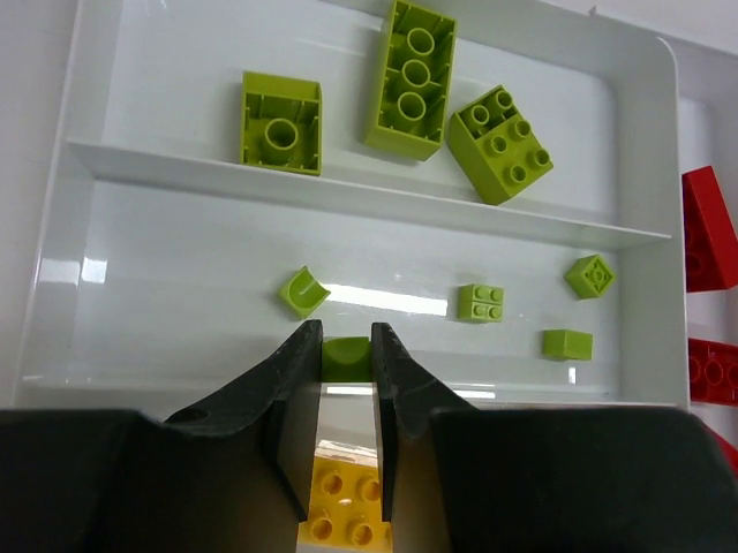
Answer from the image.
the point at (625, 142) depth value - 250 mm
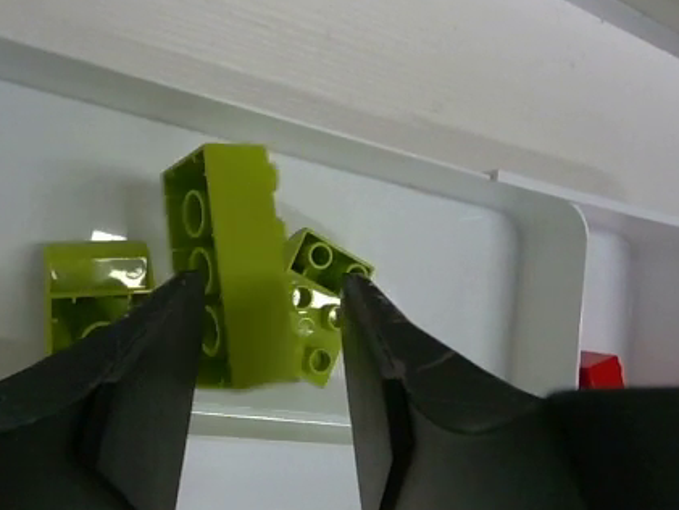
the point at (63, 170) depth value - 201 mm
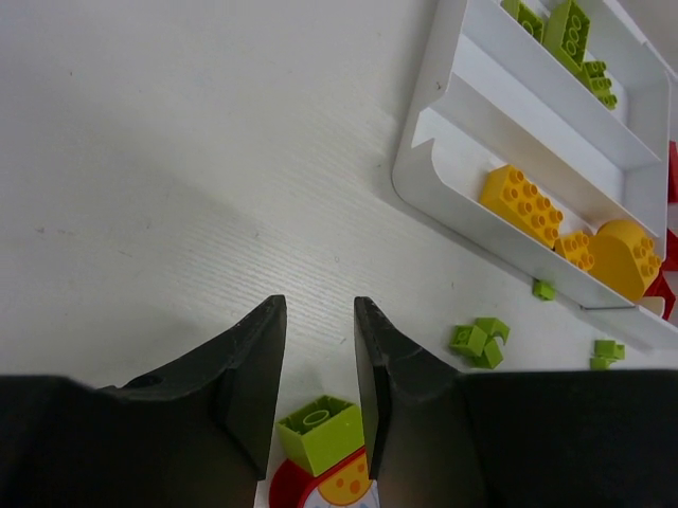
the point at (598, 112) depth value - 353 mm
